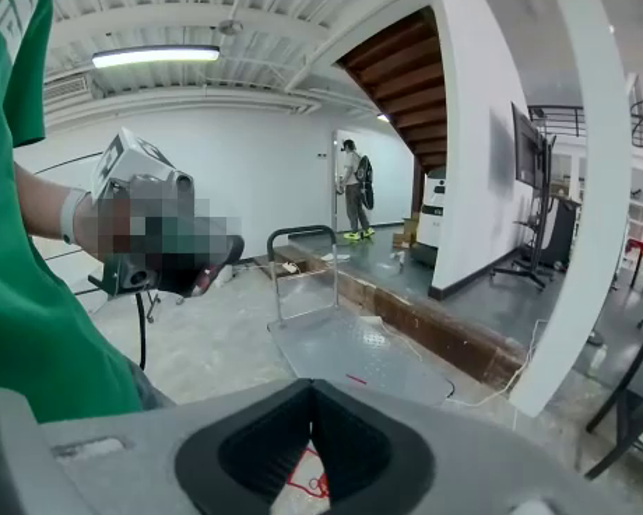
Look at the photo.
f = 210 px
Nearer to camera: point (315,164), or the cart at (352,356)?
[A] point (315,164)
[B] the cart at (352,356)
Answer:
B
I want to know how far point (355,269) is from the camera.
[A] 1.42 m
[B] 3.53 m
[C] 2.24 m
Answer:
C
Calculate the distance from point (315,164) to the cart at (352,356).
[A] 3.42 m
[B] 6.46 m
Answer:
A
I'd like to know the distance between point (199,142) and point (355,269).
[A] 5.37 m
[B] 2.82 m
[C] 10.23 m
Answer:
B
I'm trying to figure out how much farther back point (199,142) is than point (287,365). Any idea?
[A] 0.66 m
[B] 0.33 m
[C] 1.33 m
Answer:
C
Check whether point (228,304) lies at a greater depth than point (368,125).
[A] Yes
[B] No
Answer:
B
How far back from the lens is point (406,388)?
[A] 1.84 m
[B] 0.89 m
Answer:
B
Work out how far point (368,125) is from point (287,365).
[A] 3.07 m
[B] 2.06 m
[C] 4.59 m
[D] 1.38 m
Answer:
C
